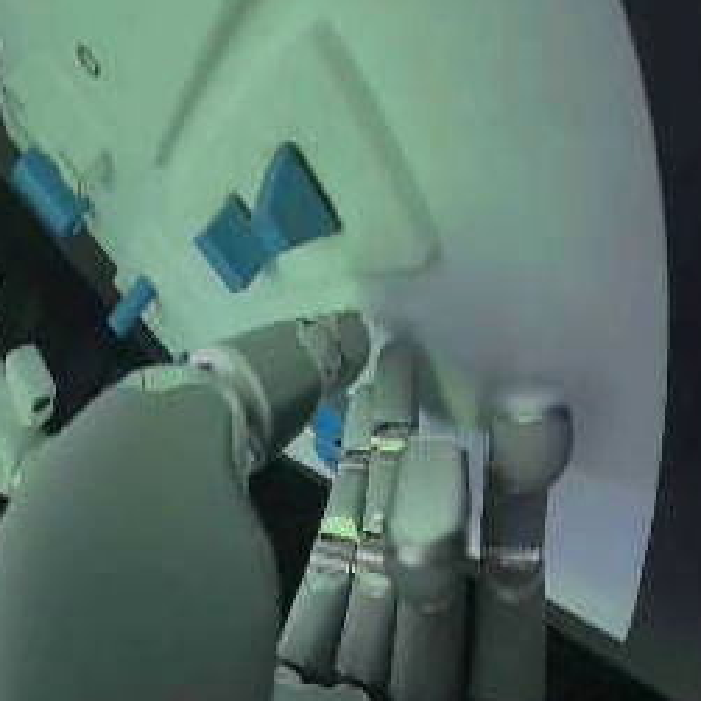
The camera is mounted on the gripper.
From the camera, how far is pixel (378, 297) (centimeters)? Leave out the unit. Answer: 12.0
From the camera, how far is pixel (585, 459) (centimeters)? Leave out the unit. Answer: 10.2
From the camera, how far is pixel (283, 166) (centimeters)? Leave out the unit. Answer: 8.9
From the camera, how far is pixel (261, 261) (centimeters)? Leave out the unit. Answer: 12.4
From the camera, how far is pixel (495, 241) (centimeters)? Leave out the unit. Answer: 8.4
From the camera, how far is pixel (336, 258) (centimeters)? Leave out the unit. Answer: 11.0
